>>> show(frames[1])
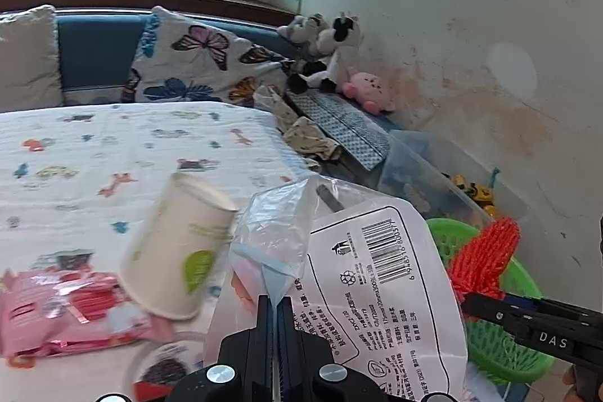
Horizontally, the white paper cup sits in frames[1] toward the left.
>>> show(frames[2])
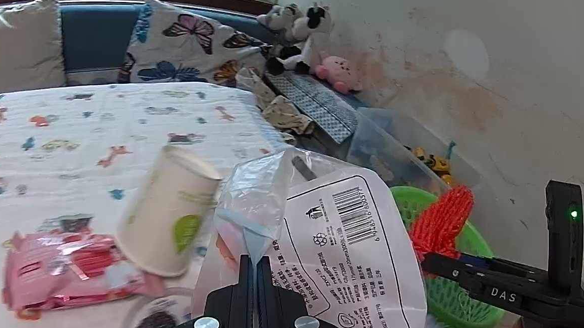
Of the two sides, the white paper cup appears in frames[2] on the left.
